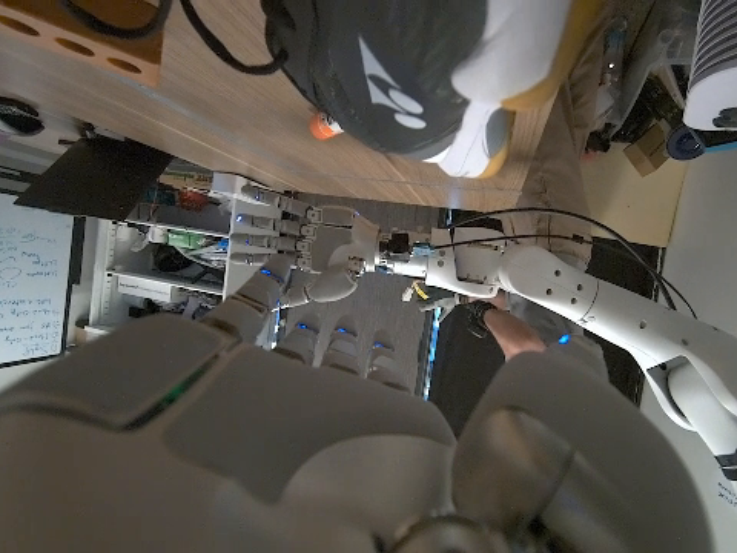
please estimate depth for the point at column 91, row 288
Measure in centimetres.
200.3 cm
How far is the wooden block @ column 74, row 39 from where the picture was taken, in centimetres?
26.8 cm
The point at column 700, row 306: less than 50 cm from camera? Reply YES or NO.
NO
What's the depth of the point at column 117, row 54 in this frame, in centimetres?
27.9 cm
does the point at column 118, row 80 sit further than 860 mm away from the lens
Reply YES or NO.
NO
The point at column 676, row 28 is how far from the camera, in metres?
0.925 m
